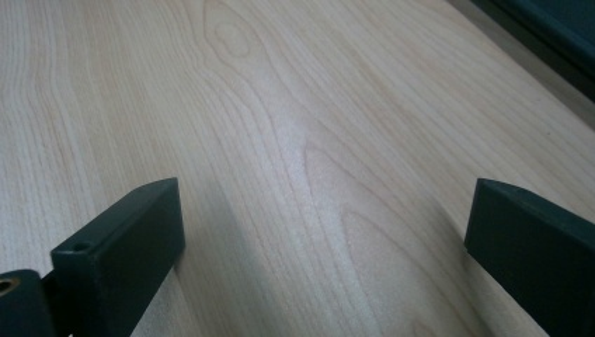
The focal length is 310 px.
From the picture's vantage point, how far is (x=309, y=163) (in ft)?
0.381

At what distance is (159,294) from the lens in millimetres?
94

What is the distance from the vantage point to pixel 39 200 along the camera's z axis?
0.106m

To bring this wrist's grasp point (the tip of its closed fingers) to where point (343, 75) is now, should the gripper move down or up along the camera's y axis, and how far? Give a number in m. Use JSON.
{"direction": "up", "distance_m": 0.048}

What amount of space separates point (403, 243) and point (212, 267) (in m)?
0.064

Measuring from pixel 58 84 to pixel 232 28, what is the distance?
7.9 centimetres

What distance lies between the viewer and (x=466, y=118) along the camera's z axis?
129 millimetres

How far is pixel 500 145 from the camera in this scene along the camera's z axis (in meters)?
0.123

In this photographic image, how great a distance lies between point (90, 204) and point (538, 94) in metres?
0.188

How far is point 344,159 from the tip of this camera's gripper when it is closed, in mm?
15

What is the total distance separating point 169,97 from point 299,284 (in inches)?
3.59

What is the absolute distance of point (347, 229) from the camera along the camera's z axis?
105 millimetres

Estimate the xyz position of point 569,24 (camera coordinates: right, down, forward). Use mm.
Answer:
(122, -65, 137)

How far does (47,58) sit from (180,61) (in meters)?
0.058

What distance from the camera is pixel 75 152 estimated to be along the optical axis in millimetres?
114

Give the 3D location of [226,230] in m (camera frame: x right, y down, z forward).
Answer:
(-0.024, 0.021, 0.103)

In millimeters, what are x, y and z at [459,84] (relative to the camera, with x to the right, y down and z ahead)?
(73, -38, 137)

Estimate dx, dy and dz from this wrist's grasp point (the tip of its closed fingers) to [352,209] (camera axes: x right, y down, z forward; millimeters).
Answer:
(11, 8, -4)

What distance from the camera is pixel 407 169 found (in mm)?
117

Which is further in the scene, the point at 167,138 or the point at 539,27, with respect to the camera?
the point at 539,27

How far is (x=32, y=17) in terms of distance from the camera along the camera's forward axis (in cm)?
14.5

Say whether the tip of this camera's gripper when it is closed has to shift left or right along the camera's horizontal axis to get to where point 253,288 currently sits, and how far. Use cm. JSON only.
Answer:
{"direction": "left", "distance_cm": 2.3}

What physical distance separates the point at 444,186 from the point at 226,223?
0.081m

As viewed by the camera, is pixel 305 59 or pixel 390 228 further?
pixel 305 59
